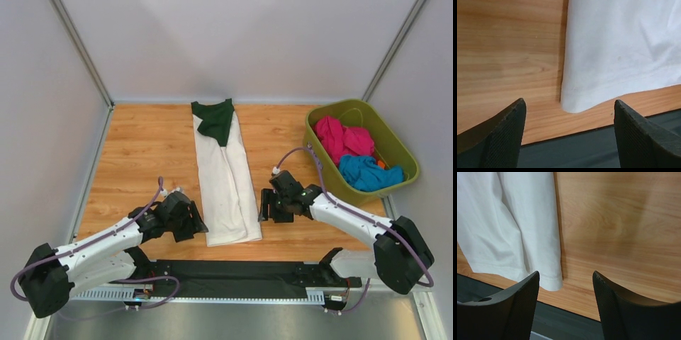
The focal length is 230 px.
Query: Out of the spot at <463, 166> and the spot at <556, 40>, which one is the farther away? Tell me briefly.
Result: Farther: the spot at <556, 40>
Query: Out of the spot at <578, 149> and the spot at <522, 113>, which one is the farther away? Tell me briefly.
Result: Farther: the spot at <578, 149>
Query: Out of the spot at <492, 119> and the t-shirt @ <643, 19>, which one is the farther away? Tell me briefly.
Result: Farther: the t-shirt @ <643, 19>
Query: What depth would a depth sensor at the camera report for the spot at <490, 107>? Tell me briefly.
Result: 0.171m.
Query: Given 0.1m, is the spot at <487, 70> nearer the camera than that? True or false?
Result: false
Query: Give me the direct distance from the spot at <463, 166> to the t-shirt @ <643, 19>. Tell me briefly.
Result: Around 0.170m, point to point.
